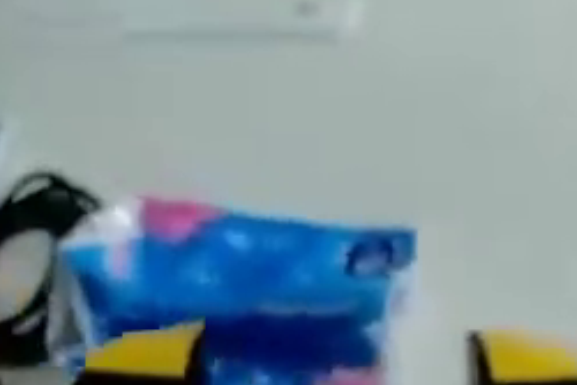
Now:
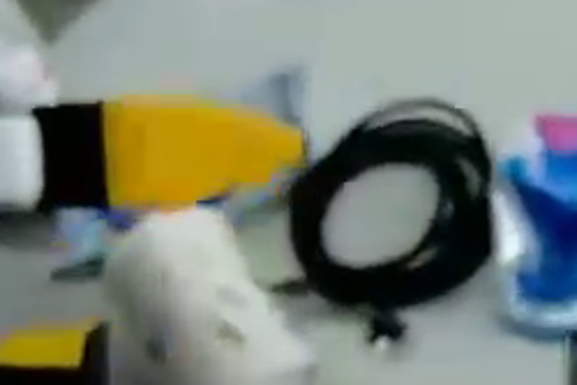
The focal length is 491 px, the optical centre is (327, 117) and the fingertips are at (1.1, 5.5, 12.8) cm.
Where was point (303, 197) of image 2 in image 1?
out of view
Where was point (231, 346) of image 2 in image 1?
out of view
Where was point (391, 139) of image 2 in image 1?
[42, 205]
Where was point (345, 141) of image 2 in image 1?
[2, 206]
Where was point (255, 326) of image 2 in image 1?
out of view
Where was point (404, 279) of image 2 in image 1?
[12, 340]
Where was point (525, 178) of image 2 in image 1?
[93, 269]
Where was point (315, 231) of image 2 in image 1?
out of view
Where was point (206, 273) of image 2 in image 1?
out of view
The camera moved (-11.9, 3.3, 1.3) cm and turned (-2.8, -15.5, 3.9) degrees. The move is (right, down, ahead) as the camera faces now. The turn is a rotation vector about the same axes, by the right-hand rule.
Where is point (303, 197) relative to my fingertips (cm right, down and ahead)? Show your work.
Match in image 1: out of view, so can't triangulate
Depth by eye ≈ 24.9 cm
Right of the camera = (x - centre x) * depth / focal length = (303 - 327) * 24.9 / 491 = -1.2 cm
Down from the camera = (y - centre y) * depth / focal length = (197 - 117) * 24.9 / 491 = 4.1 cm
Offset = (right, down, depth) - fingertips = (-1.2, 4.1, 24.9) - (1.1, 5.5, 12.8) = (-2.3, -1.4, 12.1) cm
Between the fingers? no
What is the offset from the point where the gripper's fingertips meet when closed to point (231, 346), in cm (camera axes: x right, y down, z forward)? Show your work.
Match in image 1: out of view, so can't triangulate
Depth by eye ≈ 15.4 cm
Right of the camera ≈ -3.3 cm
Down from the camera ≈ 7.9 cm
Offset = (right, down, depth) - fingertips = (-3.3, 7.9, 15.4) - (1.1, 5.5, 12.8) = (-4.4, 2.4, 2.6) cm
Between the fingers? no
